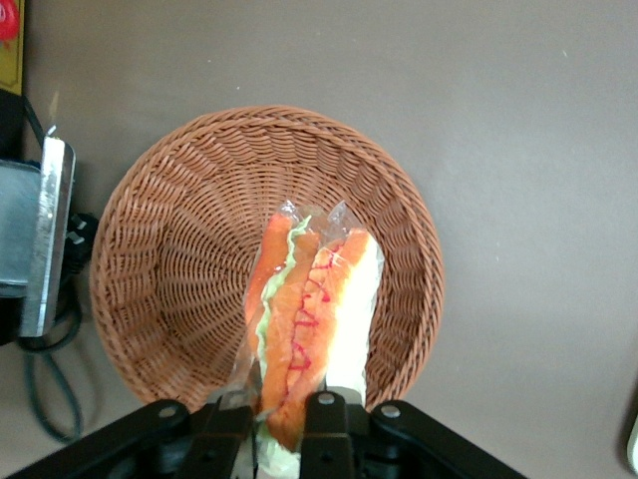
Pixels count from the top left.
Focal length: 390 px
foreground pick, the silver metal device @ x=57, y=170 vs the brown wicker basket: the silver metal device
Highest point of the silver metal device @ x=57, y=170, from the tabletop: 3 in
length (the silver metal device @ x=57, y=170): 6 in
